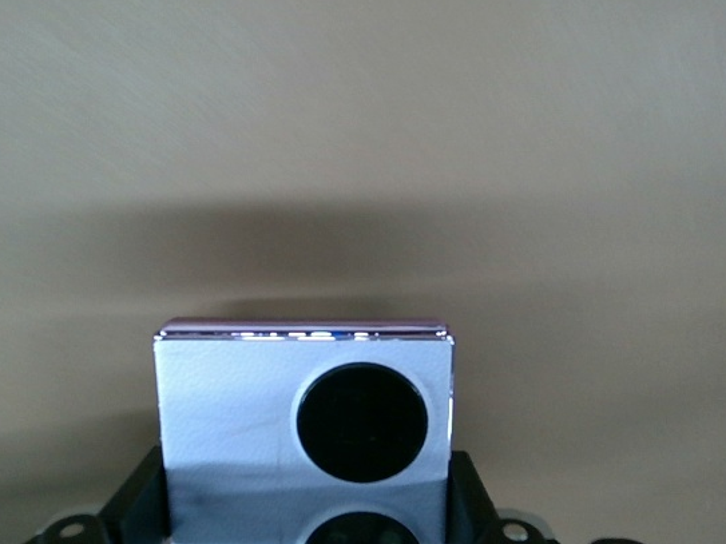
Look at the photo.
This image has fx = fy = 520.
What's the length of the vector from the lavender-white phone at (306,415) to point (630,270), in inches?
6.5 inches
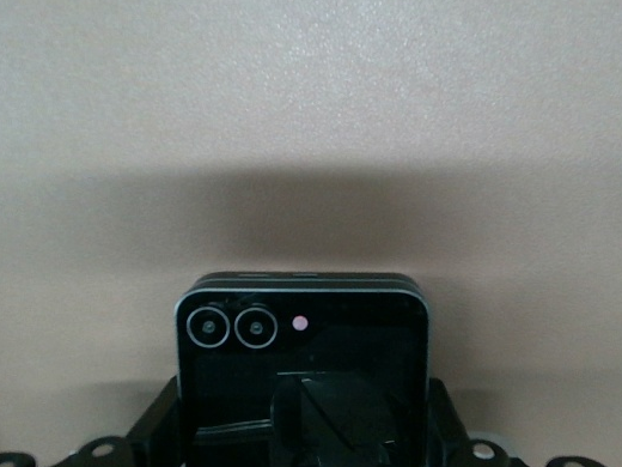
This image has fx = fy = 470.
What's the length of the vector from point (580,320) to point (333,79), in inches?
4.1 inches
